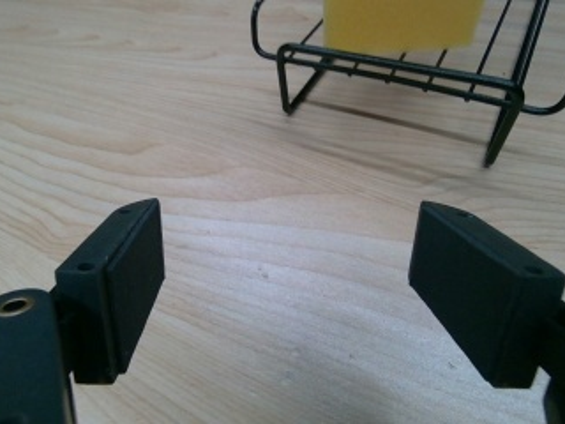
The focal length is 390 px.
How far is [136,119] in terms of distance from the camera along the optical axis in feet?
0.773

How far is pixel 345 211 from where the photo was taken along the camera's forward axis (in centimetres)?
17.9

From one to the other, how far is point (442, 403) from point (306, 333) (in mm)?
49

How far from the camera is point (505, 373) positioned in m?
0.074

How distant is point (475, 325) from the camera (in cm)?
7.9

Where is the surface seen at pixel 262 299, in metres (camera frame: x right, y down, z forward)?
(-0.008, 0.035, 0.155)

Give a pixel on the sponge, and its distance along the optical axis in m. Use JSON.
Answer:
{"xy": [401, 22], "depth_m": 0.178}

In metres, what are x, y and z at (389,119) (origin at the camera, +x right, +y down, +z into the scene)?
(0.058, -0.051, 0.214)

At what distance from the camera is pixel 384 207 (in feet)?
0.586

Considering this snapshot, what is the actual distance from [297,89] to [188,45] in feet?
0.355

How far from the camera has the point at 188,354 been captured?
0.470ft

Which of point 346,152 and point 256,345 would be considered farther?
point 346,152

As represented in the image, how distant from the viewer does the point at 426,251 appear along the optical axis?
0.096 m

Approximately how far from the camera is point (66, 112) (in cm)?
24.9

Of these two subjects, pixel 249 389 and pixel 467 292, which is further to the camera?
pixel 249 389

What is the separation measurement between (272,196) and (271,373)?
8.2 cm

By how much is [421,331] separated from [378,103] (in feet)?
0.436

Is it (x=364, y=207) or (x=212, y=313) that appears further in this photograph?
(x=364, y=207)
